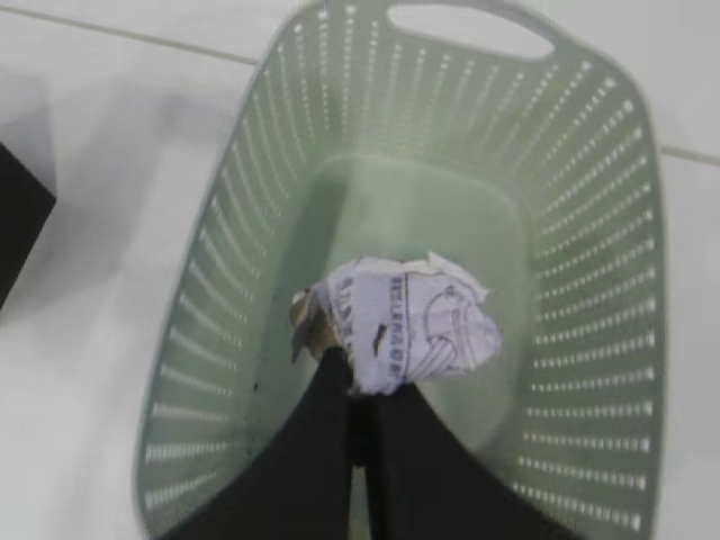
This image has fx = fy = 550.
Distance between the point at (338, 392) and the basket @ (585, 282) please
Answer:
6.6 inches
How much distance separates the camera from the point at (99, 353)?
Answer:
9.8 inches
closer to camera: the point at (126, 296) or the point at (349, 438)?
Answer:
the point at (349, 438)
